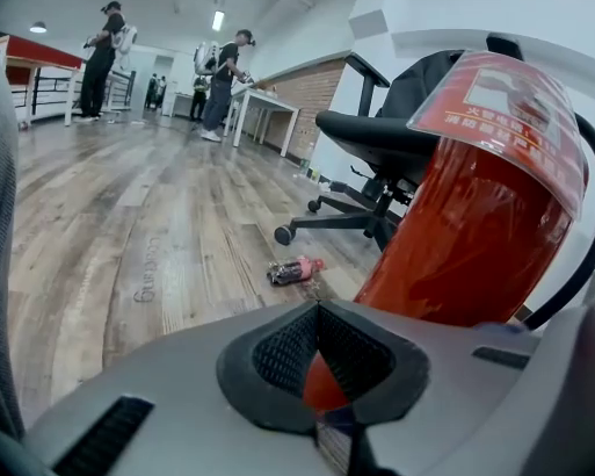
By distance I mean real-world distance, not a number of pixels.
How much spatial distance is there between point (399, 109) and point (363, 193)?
50.6 centimetres

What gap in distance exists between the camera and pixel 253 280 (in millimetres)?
418

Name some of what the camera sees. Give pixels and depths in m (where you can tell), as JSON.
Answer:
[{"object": "red extinguisher", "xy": [479, 221]}, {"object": "small bottle", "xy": [291, 271], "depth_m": 0.421}]

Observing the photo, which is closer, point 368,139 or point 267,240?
point 368,139

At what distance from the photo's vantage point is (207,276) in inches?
14.96

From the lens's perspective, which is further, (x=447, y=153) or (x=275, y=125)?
(x=275, y=125)

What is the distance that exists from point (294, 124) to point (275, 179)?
1516mm

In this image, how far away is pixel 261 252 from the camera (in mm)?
514

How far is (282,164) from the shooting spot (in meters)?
1.864

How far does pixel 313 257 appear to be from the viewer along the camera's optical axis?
0.574m

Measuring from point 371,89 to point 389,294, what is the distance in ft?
2.732

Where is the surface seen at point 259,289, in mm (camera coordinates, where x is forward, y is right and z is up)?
(400, -88, -119)

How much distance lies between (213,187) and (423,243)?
34.71 inches

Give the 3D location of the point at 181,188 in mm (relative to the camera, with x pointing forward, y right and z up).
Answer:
(682, -513, 202)

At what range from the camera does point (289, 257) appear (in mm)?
538

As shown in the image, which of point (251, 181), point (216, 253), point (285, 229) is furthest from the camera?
point (251, 181)

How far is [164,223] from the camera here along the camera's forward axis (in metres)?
0.469

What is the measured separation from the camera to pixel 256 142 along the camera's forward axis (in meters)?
3.173
